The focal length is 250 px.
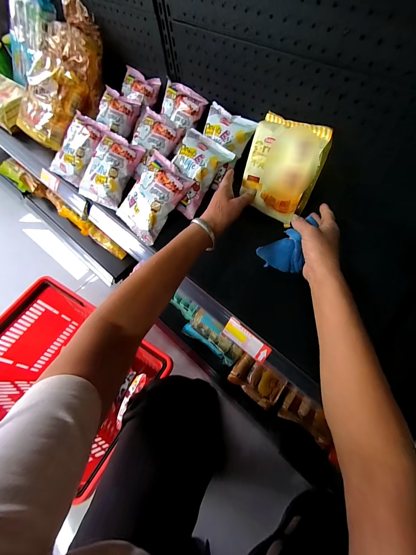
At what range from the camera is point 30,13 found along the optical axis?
74.5 cm

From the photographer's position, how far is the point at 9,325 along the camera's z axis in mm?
710

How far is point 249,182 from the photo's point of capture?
21.96 inches

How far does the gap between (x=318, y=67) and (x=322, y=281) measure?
0.348m

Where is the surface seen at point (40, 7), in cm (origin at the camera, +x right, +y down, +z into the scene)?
(-48.4, -78.2, 72.6)

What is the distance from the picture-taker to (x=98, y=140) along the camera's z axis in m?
0.637

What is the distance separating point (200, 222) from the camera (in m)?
0.434

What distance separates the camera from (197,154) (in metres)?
0.552

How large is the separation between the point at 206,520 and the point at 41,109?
1.219 metres

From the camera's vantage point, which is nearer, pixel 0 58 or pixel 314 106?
pixel 314 106

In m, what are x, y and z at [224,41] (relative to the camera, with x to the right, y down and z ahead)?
(0.032, -0.446, 0.474)

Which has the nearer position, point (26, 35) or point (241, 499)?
point (241, 499)

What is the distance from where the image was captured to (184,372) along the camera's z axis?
84.0 cm

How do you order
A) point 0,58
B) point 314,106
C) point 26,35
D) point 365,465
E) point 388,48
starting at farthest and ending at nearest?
point 0,58 > point 26,35 > point 314,106 > point 388,48 > point 365,465

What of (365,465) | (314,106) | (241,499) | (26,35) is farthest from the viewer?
(26,35)

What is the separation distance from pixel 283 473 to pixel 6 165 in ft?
5.362

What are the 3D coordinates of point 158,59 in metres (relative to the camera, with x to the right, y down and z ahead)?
(-0.121, -0.532, 0.612)

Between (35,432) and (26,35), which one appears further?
(26,35)

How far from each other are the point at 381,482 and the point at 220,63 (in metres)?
0.703

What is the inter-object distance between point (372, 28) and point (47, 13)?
36.39 inches

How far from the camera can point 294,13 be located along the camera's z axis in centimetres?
37.6

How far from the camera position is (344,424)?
0.938 feet

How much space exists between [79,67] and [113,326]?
29.75 inches
